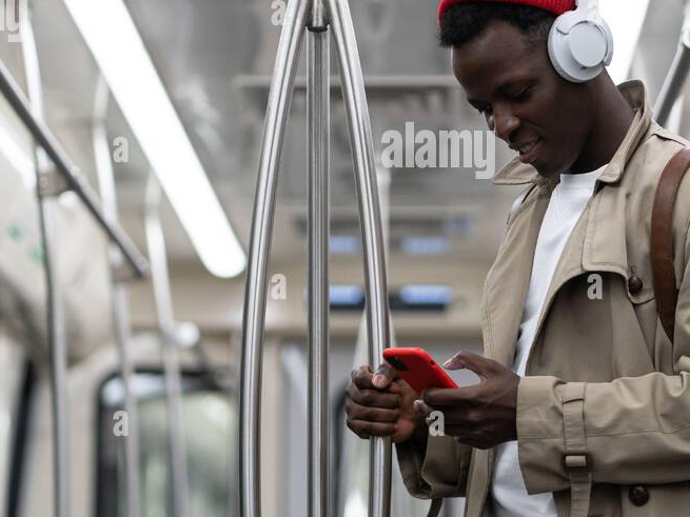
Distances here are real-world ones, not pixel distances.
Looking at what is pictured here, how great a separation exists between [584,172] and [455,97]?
10.7 feet

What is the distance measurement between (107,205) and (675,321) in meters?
4.12

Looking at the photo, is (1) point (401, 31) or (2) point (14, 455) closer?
(1) point (401, 31)

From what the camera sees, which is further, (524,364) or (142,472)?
(142,472)

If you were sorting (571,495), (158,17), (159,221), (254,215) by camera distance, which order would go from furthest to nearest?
1. (159,221)
2. (158,17)
3. (254,215)
4. (571,495)

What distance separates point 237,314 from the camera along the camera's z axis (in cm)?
882

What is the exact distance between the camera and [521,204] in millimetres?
1877

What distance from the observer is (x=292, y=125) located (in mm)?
5406

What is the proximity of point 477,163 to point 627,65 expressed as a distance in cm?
178

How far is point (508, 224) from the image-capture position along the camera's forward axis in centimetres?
190

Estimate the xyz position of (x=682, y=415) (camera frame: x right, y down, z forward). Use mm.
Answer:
(348, 162, 1517)

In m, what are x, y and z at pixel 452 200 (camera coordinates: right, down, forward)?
(0.50, -0.27, 6.81)

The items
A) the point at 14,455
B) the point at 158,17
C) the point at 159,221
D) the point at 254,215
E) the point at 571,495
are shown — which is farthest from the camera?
the point at 14,455

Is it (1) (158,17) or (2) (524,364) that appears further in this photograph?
(1) (158,17)

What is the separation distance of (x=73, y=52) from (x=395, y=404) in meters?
3.25

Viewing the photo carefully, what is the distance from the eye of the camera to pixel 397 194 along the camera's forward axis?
266 inches

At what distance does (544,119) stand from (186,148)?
414cm

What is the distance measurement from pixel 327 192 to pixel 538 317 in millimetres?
499

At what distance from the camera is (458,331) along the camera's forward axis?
8.43m

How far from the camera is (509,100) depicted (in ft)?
5.72

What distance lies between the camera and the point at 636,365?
1646mm

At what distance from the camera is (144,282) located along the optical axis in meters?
8.65

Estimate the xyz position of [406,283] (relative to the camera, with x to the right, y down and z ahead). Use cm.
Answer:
(34, 14, 828)
